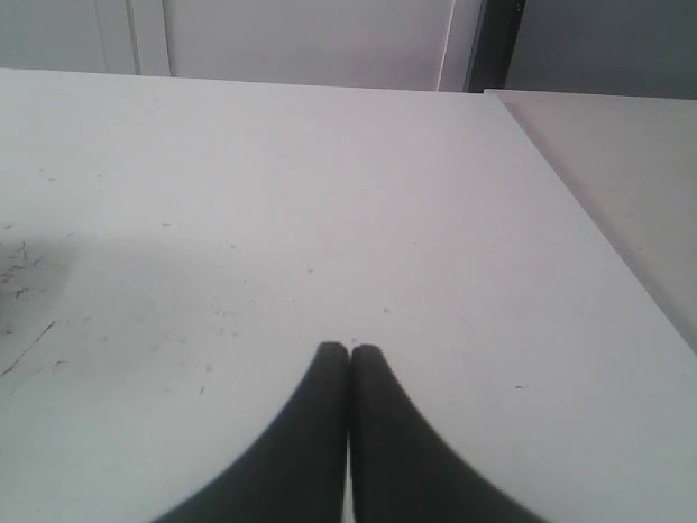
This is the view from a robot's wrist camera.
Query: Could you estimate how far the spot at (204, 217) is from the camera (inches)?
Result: Roughly 18 in from the viewpoint.
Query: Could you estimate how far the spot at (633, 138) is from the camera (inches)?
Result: Roughly 26 in from the viewpoint.
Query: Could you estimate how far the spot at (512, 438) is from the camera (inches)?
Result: Roughly 12 in from the viewpoint.
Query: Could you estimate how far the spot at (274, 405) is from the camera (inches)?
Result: Roughly 13 in from the viewpoint.
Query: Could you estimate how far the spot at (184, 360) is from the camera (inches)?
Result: Roughly 14 in from the viewpoint.
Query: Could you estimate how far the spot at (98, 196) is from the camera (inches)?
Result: Roughly 19 in from the viewpoint.
